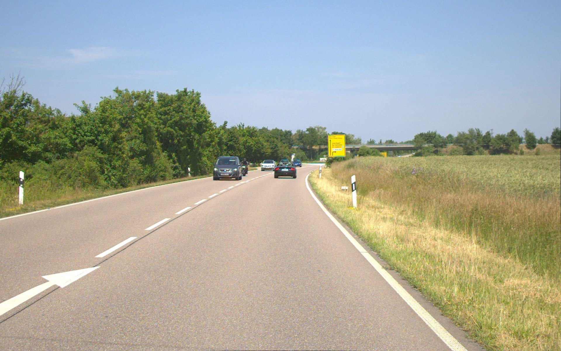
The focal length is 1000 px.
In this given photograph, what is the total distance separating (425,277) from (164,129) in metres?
56.2

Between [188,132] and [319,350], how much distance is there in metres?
71.5

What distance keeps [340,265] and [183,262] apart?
226cm

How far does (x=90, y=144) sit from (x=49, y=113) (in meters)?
7.65

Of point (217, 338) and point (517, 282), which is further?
point (517, 282)

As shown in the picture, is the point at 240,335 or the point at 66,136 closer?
the point at 240,335

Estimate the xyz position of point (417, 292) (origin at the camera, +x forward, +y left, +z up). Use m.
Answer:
(11.55, -1.60, -1.38)

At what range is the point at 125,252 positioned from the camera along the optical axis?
15939mm

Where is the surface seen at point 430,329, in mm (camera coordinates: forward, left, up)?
(9068, -1376, -1412)

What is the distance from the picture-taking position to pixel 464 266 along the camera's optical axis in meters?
13.3

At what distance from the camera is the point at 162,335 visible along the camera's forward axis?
28.4 ft

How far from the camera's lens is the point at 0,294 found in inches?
429

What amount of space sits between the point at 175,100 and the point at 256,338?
234 ft

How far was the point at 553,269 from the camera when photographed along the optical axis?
14.2 metres

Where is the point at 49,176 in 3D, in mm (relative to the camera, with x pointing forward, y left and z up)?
(44416, 10159, -213)

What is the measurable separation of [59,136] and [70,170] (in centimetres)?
681

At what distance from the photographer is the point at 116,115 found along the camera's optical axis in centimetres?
5341

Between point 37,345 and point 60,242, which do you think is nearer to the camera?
point 37,345

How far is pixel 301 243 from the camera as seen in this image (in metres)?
17.8

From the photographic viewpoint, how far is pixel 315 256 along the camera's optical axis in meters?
15.6

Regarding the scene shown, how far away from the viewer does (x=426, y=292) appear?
1157 cm

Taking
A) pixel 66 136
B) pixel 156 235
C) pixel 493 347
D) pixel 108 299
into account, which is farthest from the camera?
pixel 66 136

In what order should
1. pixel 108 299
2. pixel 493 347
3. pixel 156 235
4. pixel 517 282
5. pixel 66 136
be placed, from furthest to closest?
pixel 66 136, pixel 156 235, pixel 517 282, pixel 108 299, pixel 493 347
